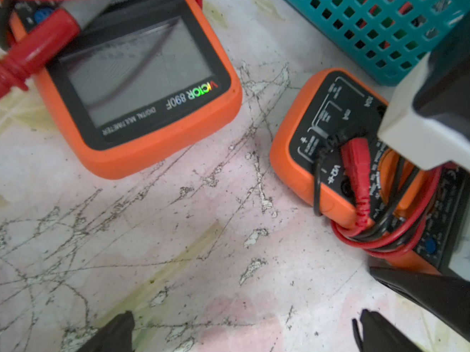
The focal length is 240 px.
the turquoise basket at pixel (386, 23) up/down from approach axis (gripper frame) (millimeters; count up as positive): 109
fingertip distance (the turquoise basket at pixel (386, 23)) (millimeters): 187
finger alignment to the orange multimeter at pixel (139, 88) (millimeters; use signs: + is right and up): (-47, 78)
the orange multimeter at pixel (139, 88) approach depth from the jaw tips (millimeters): 50
